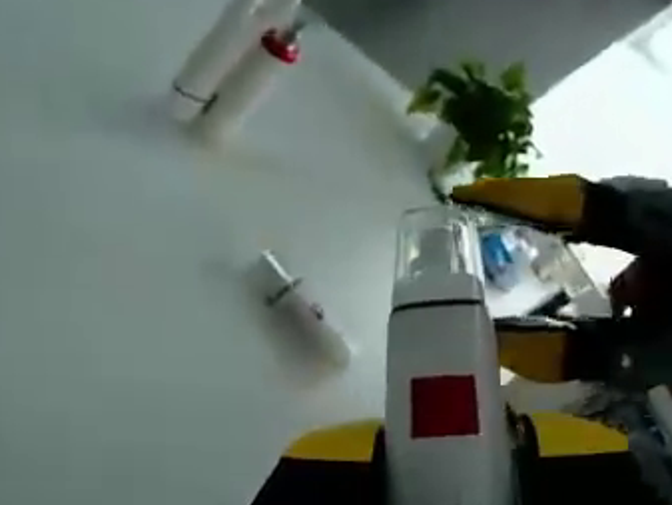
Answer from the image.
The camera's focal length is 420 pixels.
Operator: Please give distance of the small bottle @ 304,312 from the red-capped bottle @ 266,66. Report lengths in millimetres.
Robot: Around 229 millimeters
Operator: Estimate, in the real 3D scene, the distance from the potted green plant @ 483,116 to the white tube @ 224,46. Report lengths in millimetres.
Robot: Around 867 millimeters
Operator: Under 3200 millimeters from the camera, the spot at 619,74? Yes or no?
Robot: Yes
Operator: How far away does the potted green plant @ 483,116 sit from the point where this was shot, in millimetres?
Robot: Around 1034 millimeters
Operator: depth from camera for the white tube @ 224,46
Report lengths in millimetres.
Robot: Around 344 millimeters
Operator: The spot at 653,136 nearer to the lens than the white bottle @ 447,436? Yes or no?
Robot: No
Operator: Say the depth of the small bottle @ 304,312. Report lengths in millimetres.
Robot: Around 353 millimeters
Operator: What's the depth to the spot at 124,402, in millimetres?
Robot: Around 217 millimeters
